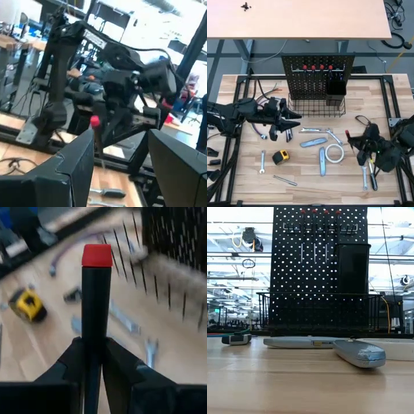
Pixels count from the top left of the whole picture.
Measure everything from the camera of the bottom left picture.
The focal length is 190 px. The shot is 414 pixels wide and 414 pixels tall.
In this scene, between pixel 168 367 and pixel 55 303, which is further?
pixel 55 303

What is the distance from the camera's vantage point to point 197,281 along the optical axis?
17.14 inches

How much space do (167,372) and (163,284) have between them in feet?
0.679

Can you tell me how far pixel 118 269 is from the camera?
51.7cm

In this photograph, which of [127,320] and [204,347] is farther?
[127,320]

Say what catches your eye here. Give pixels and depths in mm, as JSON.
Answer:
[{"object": "black-handled screwdriver", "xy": [95, 293], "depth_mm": 86}]

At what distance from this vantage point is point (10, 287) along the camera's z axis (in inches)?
22.13

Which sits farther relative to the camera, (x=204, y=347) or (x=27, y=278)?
(x=27, y=278)

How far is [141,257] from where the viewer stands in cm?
52.3

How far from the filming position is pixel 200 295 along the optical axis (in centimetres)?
41.5

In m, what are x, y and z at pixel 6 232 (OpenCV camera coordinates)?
(-1.235, -1.000, 2.191)

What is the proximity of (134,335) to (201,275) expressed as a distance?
192mm

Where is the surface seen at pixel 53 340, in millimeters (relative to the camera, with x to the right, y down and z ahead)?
(-114, 69, 410)

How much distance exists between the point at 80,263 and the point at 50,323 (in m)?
0.227

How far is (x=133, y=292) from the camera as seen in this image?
457mm

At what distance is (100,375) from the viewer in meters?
0.103

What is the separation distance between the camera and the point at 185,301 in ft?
1.355

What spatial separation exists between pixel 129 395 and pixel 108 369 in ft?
0.075
